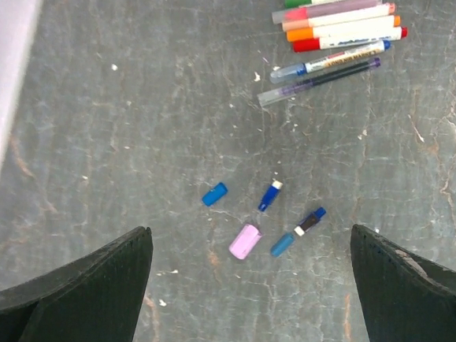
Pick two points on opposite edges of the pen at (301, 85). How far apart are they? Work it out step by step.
Real size ≈ 13.9 cm
Edge pixels: (259, 100), (379, 60)
Size in the image = sqrt((379 - 259)^2 + (100 - 60)^2) = 126 px
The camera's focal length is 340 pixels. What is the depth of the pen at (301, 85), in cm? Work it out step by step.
Depth = focal length * real size / size in the image = 340 * 13.9 / 126 = 37.5 cm
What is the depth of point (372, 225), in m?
0.382
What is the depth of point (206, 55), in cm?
42.7
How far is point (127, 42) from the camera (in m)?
0.455
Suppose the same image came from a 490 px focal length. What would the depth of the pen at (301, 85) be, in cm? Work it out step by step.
Depth = focal length * real size / size in the image = 490 * 13.9 / 126 = 54.1 cm
